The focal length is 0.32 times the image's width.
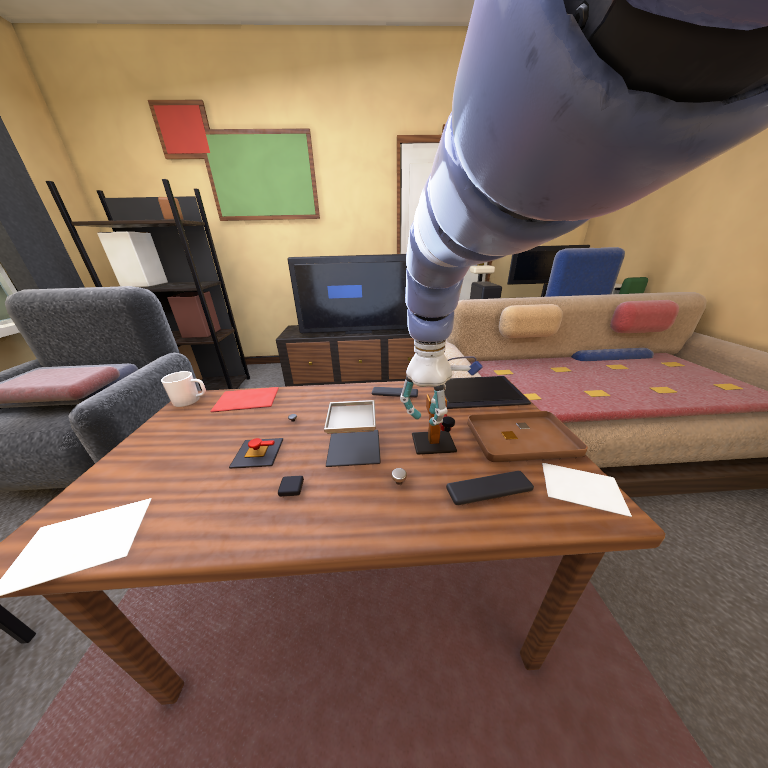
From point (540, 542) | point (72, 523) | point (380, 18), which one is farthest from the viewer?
point (380, 18)

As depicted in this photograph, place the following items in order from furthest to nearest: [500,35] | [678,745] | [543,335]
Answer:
1. [543,335]
2. [678,745]
3. [500,35]

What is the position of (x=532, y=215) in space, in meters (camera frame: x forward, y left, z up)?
(0.128, -0.068, 0.077)

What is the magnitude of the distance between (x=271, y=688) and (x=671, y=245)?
338.7 centimetres

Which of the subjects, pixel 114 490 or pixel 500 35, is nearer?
pixel 500 35

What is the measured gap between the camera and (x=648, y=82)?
7.2 centimetres

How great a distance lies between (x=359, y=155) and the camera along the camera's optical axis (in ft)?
8.04

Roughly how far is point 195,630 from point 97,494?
0.75 metres

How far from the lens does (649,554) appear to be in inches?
48.71

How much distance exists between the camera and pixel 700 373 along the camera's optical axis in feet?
5.35

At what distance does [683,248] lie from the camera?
1979 mm

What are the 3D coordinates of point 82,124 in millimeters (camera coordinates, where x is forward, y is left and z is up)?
(2253, 2437, 2097)

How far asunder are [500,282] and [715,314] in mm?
1634

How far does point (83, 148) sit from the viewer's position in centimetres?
232.0

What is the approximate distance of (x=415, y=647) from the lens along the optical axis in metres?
0.97

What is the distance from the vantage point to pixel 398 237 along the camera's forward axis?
271.7cm

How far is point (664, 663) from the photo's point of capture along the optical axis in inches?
36.36

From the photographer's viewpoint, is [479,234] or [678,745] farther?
[678,745]

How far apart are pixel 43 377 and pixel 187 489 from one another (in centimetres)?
145.3

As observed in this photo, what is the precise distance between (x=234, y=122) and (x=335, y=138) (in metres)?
0.83

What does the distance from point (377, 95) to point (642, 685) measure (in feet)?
12.11

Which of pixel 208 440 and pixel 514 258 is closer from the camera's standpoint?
pixel 208 440

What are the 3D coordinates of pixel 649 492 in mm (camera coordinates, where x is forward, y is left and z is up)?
(1420, -1353, -553)
